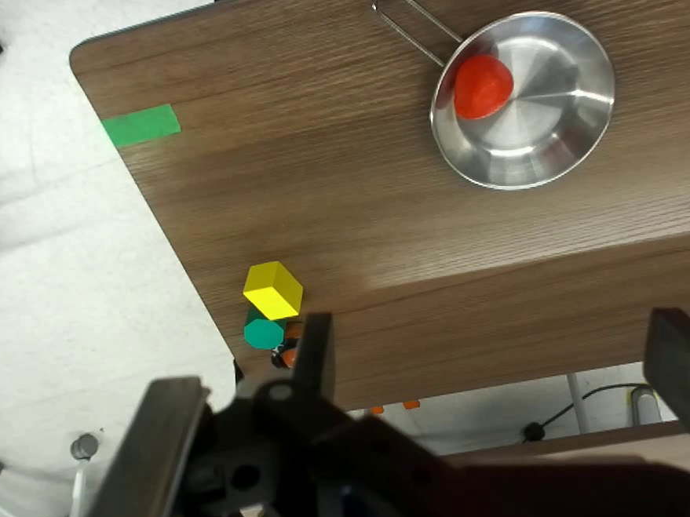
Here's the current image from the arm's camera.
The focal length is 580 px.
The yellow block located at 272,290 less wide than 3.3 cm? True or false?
false

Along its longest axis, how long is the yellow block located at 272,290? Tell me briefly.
Approximately 6.2 cm.

